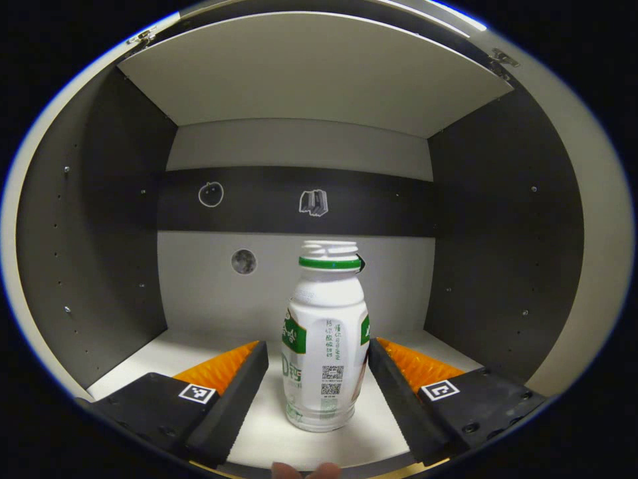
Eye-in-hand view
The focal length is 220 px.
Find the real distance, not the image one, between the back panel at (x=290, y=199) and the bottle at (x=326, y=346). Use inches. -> 10.5 inches.
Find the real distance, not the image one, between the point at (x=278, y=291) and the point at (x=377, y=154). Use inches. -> 12.9 inches.
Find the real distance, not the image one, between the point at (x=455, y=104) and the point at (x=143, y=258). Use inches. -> 22.4 inches.
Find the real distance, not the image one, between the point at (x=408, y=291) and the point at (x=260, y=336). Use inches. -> 11.2 inches.
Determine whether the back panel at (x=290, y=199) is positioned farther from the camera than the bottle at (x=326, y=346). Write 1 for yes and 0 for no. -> 1
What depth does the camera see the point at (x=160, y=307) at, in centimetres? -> 28.3 centimetres.
